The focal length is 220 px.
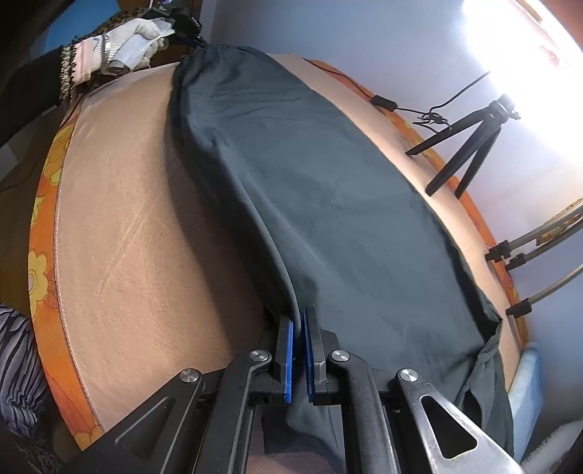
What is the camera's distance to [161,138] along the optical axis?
17.8 cm

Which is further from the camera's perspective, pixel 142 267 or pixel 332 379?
pixel 142 267

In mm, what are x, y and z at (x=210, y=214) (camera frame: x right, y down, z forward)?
(-63, -28, 162)

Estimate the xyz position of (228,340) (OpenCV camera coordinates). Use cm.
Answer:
(-4.3, 5.8, 13.6)

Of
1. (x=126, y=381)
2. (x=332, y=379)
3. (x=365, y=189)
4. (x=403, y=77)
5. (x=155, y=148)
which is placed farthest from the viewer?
(x=403, y=77)

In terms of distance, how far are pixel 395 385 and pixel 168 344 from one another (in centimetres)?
13.1

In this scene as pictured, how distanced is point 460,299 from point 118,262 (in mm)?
331

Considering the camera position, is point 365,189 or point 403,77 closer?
point 365,189

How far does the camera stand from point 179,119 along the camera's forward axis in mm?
190

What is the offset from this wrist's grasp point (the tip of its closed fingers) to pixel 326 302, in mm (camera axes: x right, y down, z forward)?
(20, -3, 18)

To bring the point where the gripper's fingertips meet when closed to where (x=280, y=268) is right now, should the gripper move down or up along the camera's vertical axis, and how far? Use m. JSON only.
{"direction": "up", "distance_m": 0.028}

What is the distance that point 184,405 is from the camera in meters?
0.050

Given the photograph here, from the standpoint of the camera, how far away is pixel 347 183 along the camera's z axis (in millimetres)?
218

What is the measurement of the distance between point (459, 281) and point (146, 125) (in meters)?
0.397

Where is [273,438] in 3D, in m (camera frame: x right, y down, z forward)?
(-0.012, 0.110, 0.100)

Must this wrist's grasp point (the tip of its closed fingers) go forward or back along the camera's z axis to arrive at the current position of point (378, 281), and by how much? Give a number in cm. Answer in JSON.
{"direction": "forward", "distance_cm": 4.6}

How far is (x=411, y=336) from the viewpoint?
0.162 metres

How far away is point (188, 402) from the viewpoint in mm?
52

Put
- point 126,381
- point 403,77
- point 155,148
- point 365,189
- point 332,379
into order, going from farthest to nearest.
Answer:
point 403,77 → point 365,189 → point 155,148 → point 126,381 → point 332,379

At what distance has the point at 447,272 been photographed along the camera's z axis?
215 millimetres

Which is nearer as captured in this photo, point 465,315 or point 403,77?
point 465,315

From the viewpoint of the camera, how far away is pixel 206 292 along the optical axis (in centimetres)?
14.3

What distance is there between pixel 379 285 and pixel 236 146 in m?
0.177

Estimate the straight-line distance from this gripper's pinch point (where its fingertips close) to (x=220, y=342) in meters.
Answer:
0.054

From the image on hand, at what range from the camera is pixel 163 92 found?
0.677 feet

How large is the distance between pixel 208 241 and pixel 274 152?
111 mm

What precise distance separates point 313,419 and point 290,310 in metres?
0.068
